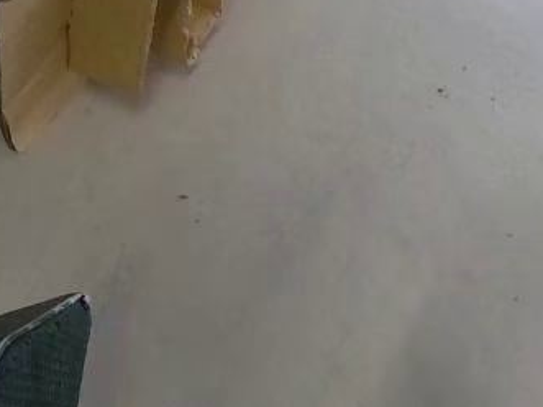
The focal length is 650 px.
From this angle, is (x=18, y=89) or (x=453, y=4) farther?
(x=453, y=4)

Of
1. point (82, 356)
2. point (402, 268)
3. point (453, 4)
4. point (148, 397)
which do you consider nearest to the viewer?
point (82, 356)

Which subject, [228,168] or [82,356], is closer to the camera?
[82,356]

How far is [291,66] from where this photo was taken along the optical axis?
18.7cm

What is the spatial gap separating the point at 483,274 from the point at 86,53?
10.8cm

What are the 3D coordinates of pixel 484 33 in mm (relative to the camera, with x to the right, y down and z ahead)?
(70, -55, 221)

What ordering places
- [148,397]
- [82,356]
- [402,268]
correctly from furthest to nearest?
[402,268], [148,397], [82,356]

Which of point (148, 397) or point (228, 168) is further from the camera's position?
point (228, 168)

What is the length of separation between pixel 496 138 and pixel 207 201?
3.56 inches

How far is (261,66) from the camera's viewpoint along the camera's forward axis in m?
0.184

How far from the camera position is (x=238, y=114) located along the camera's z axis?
17.1cm

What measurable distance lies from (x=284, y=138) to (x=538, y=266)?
7.2 cm

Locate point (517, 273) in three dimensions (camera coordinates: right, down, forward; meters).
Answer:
(0.061, 0.017, 0.161)

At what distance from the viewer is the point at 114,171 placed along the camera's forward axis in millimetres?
150

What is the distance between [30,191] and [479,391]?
0.106 meters

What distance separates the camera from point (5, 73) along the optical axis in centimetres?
13.7

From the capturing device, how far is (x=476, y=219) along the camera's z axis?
6.67 inches

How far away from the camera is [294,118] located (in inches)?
6.89

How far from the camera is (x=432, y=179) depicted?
174 mm

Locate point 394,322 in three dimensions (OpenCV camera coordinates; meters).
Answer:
(0.027, 0.026, 0.143)

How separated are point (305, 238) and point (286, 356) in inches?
1.22

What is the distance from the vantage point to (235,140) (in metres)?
0.165
